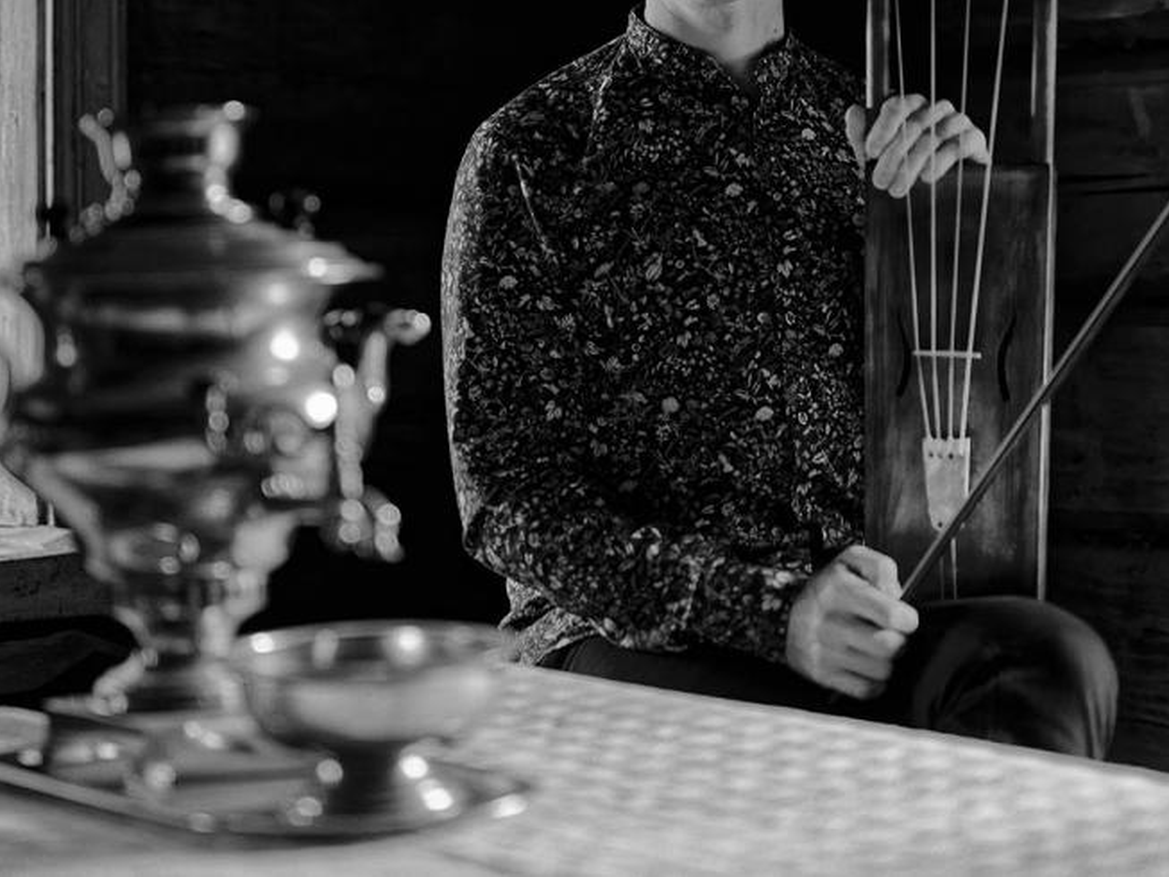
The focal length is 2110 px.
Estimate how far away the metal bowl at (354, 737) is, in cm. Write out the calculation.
Edge pixels: (230, 656), (508, 656)
Physical size ≈ 15.6 cm
Apparent size = 508 - 230 = 278 px
Distance from the camera = focal length · physical size / apparent size = 2110 · 15.6 / 278 = 118.4 cm
